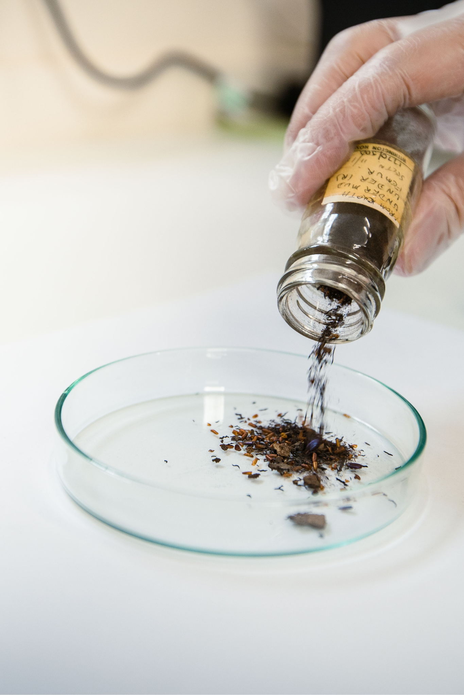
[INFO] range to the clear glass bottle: 26.5 cm
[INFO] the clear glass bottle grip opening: 2.7 cm
